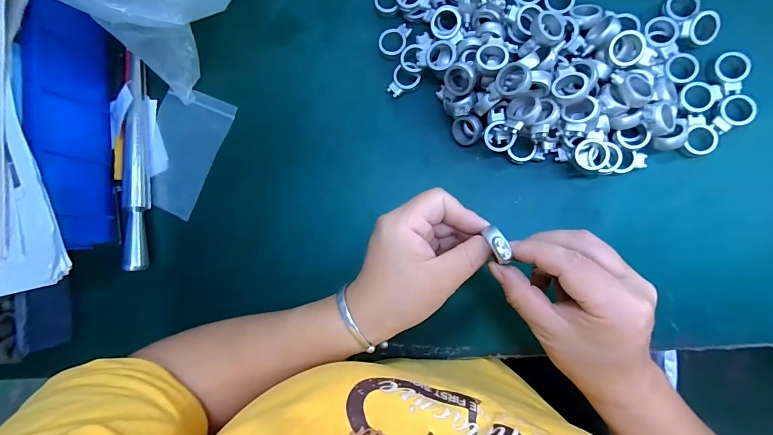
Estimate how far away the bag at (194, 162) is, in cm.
37.5
